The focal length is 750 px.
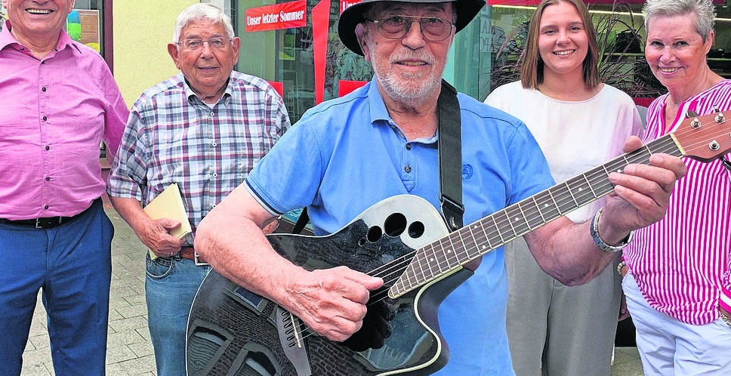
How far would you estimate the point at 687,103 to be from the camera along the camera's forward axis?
8.75 feet

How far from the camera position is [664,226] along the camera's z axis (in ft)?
8.84

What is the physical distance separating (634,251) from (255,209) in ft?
5.09

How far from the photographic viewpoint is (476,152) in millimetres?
1959

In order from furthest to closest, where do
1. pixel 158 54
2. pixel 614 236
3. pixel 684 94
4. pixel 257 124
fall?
pixel 158 54 > pixel 257 124 > pixel 684 94 > pixel 614 236

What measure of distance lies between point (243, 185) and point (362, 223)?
0.40 meters

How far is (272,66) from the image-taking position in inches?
297

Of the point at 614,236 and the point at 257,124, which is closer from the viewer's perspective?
the point at 614,236

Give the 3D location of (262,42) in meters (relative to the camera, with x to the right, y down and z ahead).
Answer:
(-1.07, -1.50, 7.70)

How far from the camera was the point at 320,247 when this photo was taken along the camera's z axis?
196 cm

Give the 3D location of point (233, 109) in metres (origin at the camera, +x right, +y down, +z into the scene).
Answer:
(-0.57, -0.34, 3.24)

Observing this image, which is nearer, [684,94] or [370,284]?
[370,284]

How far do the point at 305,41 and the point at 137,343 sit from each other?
3131mm

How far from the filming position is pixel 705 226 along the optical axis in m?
2.59

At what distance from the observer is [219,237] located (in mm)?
2001

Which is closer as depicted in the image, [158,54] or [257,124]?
[257,124]

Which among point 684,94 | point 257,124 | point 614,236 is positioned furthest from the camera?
point 257,124

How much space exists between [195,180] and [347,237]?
137 cm

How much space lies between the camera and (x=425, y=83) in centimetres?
199

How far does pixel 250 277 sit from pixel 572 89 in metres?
1.79

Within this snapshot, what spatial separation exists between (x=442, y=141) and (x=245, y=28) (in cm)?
660

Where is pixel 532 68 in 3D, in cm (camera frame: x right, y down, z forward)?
(72, -51, 321)

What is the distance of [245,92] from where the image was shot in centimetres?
329
